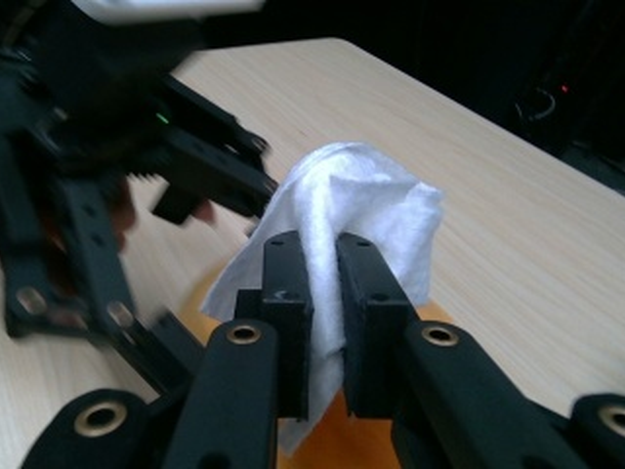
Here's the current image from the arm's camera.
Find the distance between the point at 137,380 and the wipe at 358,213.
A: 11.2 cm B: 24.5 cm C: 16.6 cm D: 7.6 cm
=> C
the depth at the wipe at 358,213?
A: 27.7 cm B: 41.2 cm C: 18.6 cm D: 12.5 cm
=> D
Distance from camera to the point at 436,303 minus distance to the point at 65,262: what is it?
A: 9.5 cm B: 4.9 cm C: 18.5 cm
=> C
